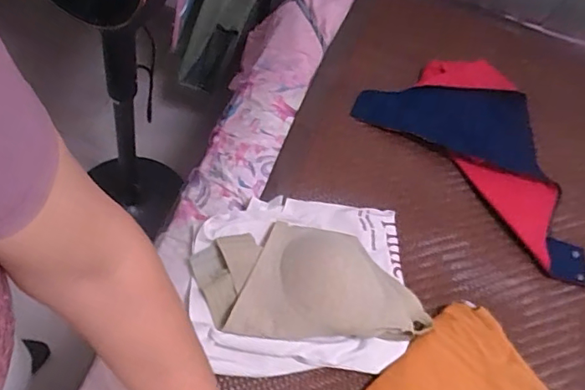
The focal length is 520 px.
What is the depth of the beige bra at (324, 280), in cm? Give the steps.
Edge pixels: (206, 303), (420, 300)
Actual span: about 27.4 cm
Apparent span = sqrt((420 - 206)^2 + (303 - 300)^2) = 214 px
Distance from the camera = focal length * actual span / apparent span = 520 * 27.4 / 214 = 66.6 cm
